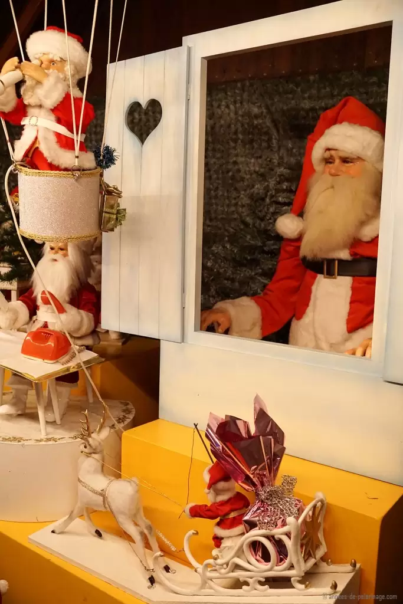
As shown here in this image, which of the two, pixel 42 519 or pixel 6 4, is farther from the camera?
pixel 6 4

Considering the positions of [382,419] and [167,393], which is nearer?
[382,419]

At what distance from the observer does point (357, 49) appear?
164 centimetres

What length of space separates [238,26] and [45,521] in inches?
50.2

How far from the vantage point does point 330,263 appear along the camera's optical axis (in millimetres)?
1641

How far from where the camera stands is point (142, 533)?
1.30 m

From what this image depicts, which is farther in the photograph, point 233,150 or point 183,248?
point 233,150

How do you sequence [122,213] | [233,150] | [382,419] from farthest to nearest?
[233,150] > [122,213] > [382,419]

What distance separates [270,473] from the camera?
1056mm

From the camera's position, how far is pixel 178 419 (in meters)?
1.49

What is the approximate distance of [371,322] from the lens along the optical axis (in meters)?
1.52

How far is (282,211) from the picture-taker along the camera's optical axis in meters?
1.88

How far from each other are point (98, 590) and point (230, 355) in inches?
22.7

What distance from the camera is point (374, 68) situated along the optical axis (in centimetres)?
164

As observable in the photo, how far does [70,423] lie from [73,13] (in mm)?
1680

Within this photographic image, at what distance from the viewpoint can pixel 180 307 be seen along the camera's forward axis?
4.72ft

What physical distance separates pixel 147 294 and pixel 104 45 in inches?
51.8

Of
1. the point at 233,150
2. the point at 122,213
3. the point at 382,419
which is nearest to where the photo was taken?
the point at 382,419

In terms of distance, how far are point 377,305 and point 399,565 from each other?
544 mm

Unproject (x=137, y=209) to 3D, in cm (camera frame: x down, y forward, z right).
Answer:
(-24, 148, -17)

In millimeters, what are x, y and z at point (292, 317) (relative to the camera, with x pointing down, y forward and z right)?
(46, 1746, 280)

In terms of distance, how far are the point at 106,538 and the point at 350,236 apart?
3.27ft

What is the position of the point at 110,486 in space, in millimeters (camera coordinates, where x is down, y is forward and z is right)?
(389, 1194, -192)
